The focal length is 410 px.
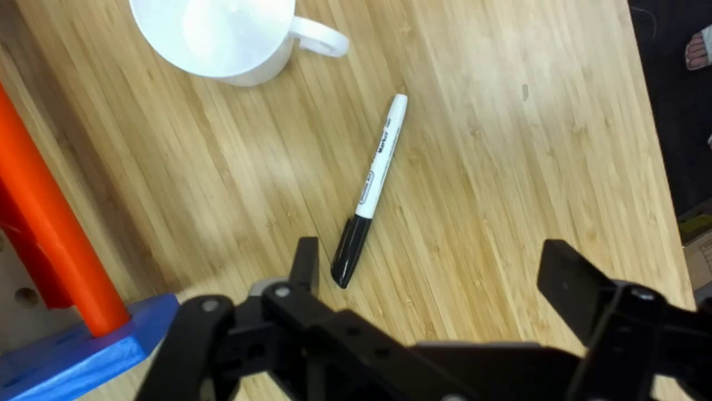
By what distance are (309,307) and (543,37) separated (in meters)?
0.266

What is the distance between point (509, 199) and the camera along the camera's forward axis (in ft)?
0.985

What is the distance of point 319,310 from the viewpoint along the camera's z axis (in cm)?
10.4

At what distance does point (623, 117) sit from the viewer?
0.976ft

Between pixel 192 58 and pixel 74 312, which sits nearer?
pixel 192 58

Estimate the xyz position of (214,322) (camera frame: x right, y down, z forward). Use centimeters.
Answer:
(-3.4, 2.9, 10.0)

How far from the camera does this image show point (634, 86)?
0.965 feet

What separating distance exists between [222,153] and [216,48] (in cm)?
9.7

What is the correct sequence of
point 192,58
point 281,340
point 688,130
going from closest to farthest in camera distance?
point 281,340
point 192,58
point 688,130

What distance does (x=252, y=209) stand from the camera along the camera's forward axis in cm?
28.1

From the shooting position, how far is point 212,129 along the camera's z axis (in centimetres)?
26.9

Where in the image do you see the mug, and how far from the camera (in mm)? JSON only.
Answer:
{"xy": [222, 35], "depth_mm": 186}

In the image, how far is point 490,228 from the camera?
30.3cm

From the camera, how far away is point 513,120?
0.952 feet

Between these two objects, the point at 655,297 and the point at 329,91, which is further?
the point at 329,91

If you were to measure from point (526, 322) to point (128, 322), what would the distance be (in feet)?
0.907

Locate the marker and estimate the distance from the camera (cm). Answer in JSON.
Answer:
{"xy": [370, 190], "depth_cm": 27.7}

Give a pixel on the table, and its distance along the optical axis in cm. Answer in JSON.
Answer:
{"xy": [500, 167], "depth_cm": 29.5}

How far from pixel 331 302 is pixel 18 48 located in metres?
0.255

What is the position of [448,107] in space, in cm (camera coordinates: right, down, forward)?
(6.4, -6.6, 28.4)
